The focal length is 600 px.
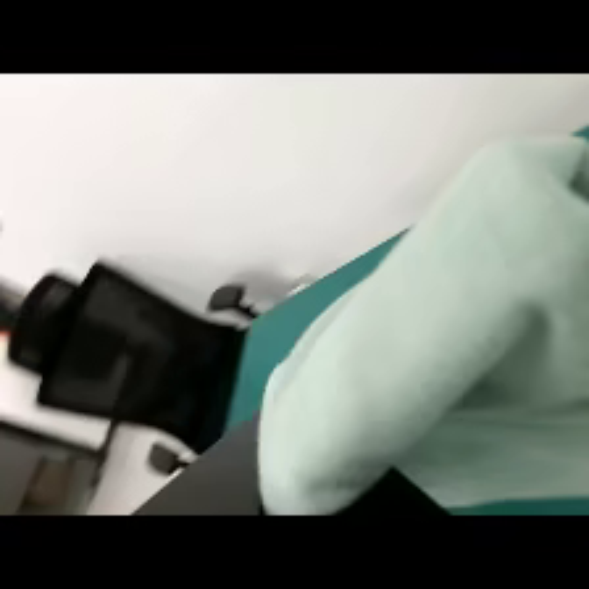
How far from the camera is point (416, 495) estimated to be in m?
0.111

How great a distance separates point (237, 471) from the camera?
4.73 inches

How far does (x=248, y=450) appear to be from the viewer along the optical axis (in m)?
0.129
